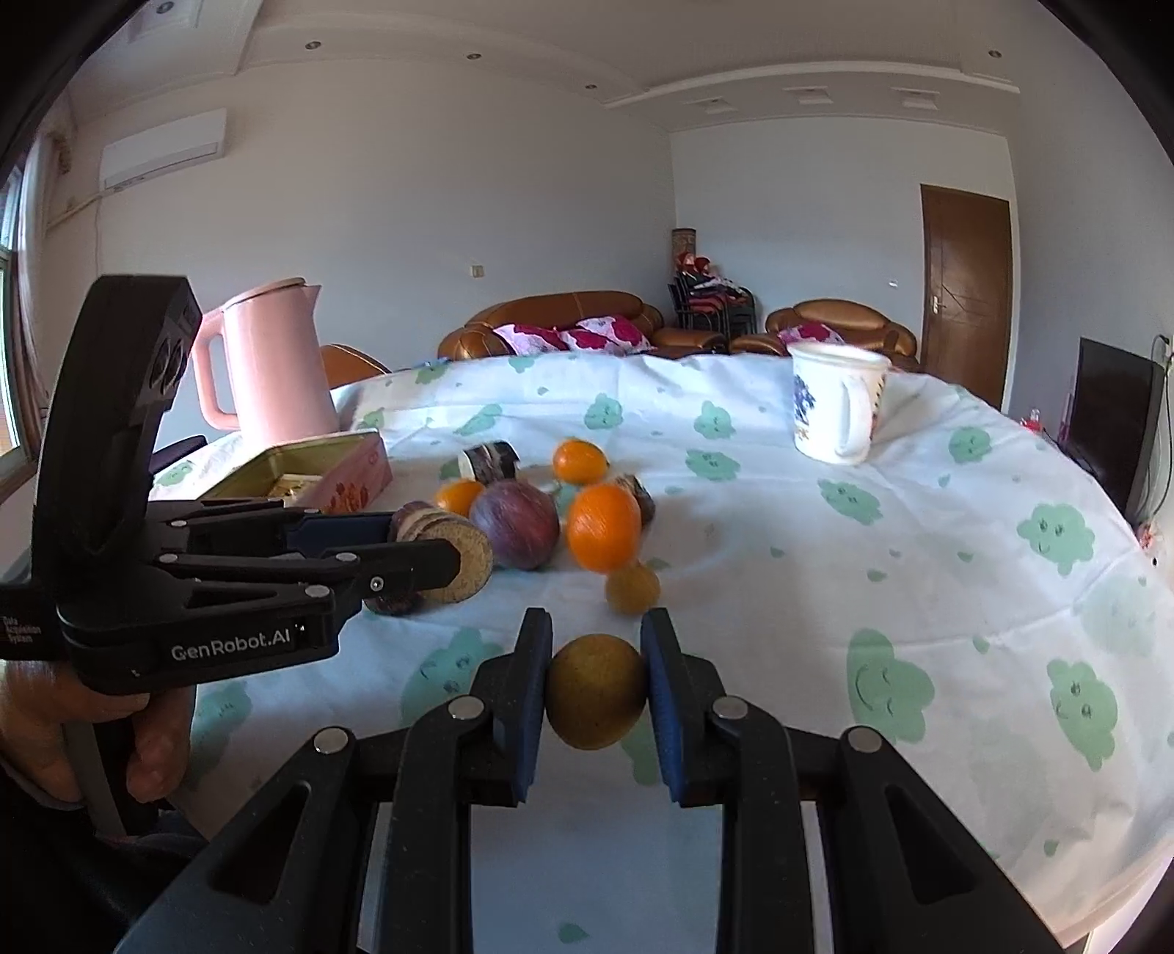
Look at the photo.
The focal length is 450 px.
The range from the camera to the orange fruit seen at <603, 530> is 22.8 cm.
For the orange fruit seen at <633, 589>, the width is 2.6 cm.
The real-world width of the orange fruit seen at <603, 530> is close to 3.9 cm.
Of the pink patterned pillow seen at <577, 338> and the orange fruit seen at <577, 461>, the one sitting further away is the pink patterned pillow.
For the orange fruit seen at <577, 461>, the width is 4.2 cm.
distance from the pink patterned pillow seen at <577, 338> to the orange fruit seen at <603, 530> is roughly 280.5 cm
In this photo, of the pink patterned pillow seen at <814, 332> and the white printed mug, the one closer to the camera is the white printed mug.
